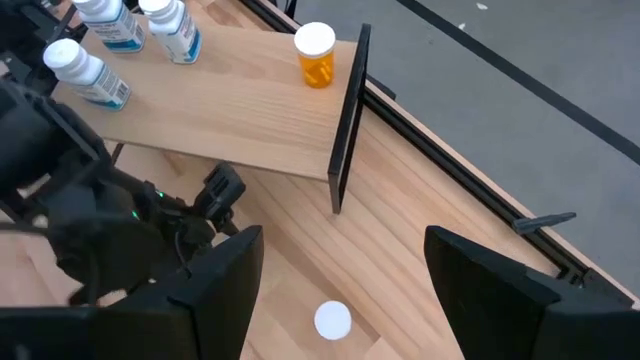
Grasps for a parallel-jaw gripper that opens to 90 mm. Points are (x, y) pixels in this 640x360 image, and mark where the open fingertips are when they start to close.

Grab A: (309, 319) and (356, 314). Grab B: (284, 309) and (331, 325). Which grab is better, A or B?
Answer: A

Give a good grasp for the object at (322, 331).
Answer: [[309, 311], [357, 326]]

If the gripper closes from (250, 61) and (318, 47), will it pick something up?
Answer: No

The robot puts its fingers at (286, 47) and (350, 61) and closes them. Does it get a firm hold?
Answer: Yes

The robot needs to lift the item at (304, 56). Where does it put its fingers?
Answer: [[289, 59], [343, 53]]

